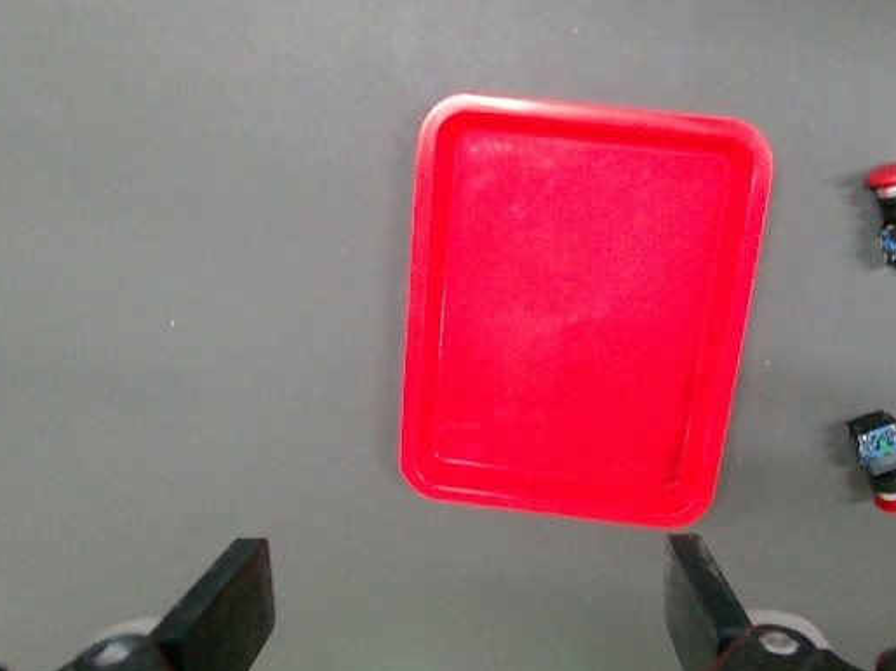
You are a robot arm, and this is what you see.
> The red tray seen at (587, 235) less wide than 10 cm? True or false?
false
